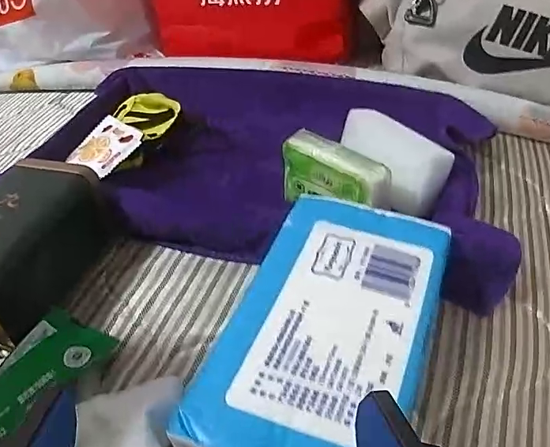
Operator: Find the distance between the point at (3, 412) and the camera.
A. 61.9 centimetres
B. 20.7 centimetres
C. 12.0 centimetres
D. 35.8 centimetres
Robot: B
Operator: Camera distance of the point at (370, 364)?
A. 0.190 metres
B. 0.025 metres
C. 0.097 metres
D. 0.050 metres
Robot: A
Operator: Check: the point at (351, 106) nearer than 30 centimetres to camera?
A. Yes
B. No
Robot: B
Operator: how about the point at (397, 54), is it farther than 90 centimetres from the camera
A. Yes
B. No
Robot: B
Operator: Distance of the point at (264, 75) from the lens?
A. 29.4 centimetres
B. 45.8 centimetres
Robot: B
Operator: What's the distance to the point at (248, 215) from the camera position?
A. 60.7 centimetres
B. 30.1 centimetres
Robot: B
